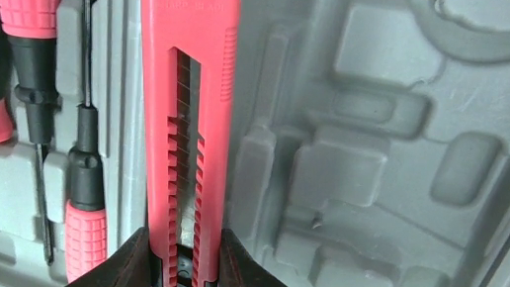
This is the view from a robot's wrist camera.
Measured left/right from the fingertips, the cutter at pixel x=186, y=102 sits 0.2 centimetres to the right.
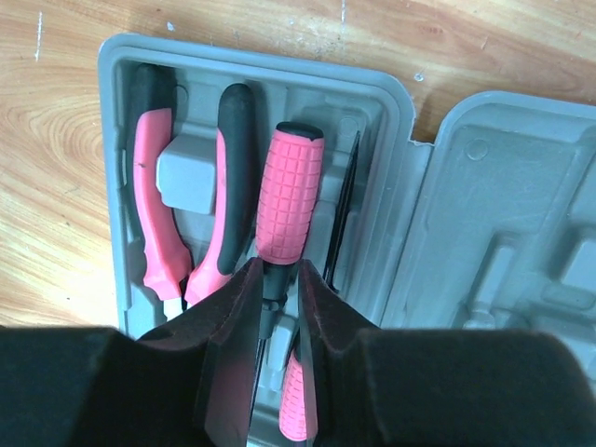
Measured left/right from the fingertips, the pliers at pixel x=154, y=214 sits 5.7 centimetres to the left.
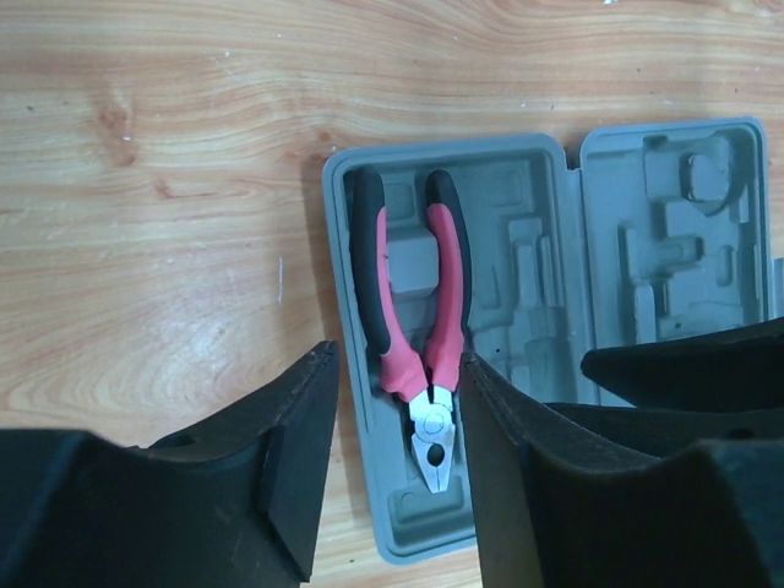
Measured left/right from the fingertips, the open grey tool case at pixel x=515, y=184 sits 5.9 centimetres to the right.
